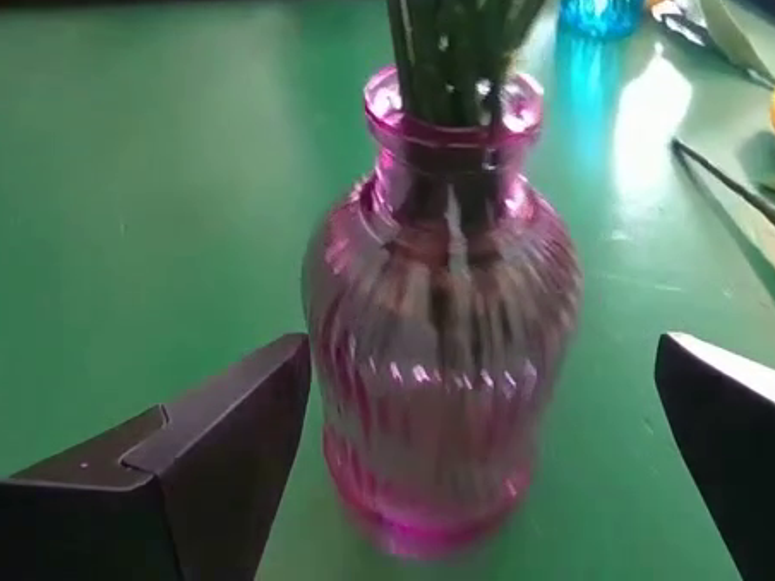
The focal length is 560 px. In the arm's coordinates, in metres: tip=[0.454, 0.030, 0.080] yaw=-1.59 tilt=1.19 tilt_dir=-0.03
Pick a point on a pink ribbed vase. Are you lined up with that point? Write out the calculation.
Pink ribbed vase: at (444, 367)
Spot straight below the gripper: (498, 365)
Offset right in the image ≈ -0.010 m
Offset up in the image ≈ -0.001 m
Image right, in the arm's axes = (cos(yaw), sin(yaw)) = (cos(-1.59), sin(-1.59)) = (-0.019, -1.000)
Image up, in the arm's axes = (-sin(yaw), cos(yaw)) = (1.000, -0.019)
Move = offset right × image right + offset up × image up = -0.010 × (-0.019, -1.000) + (-0.001) × (1.000, -0.019) = (-0.001, 0.010) m
Target = tip + move = (0.454, 0.030) + (-0.001, 0.010) = (0.453, 0.040) m
Length of the move = √((-0.001)² + 0.010²) = 0.010 m
Lined up (within 0.02 m)? 0.010 < 0.02, so yes
